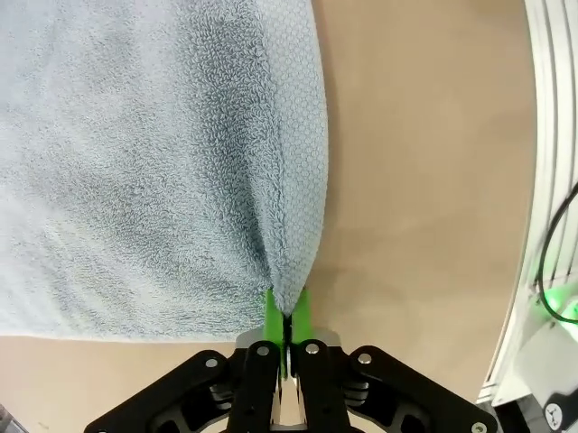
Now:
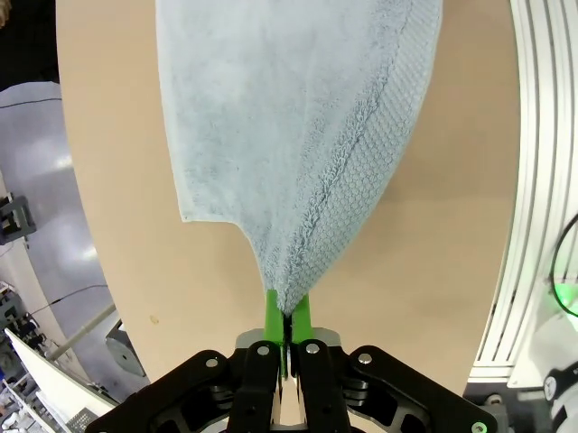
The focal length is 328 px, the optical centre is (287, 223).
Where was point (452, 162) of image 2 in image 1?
[412, 177]
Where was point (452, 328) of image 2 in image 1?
hidden
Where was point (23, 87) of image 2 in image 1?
out of view
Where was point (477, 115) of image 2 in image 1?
[456, 66]
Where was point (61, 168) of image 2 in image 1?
out of view
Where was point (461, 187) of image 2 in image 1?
[433, 223]
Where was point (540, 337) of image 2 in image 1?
[529, 353]
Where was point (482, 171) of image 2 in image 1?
[475, 185]
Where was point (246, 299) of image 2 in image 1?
hidden
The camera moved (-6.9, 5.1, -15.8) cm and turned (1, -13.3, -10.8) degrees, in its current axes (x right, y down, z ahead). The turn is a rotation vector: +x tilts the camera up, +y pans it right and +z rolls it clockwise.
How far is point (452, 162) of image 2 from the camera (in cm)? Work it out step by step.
Match in image 1: (412, 177)
Lens distortion: too large to triangulate
Depth by eye ≈ 27.0 cm
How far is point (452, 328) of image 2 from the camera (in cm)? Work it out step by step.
Match in image 1: hidden, so can't triangulate
Depth by eye ≈ 33.2 cm
